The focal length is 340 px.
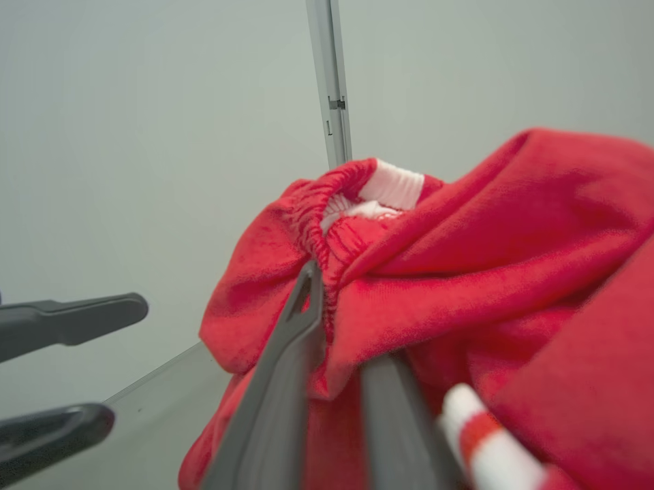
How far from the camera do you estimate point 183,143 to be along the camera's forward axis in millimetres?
637

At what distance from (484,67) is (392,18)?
9.36 inches

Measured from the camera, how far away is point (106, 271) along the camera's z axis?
0.600m

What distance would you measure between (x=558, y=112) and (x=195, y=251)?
2.430 feet

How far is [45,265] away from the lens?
52.7 centimetres

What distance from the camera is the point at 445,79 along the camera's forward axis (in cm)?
71.7

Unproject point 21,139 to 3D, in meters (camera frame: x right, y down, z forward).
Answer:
(-0.450, -0.156, 0.475)

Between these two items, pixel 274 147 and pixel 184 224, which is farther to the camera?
pixel 274 147

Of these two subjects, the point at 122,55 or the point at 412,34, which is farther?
the point at 412,34

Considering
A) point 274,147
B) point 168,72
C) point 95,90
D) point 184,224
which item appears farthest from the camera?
point 274,147

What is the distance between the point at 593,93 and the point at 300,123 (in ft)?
1.831

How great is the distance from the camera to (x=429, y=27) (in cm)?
69.6

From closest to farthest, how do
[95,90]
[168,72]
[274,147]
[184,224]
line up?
[95,90], [168,72], [184,224], [274,147]

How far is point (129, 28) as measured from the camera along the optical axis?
1.754ft

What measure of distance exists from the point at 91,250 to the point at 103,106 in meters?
0.244

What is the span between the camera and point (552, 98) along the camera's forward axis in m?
0.591

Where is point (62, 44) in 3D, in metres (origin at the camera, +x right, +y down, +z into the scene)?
(-0.389, -0.296, 0.482)

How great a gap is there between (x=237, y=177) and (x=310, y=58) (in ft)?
1.053

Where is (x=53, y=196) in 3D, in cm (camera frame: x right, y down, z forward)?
(-43.8, -7.9, 51.9)

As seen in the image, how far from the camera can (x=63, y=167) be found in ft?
1.709

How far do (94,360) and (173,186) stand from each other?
358 millimetres

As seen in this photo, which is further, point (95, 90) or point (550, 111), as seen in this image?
point (550, 111)

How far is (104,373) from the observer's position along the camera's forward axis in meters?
0.601
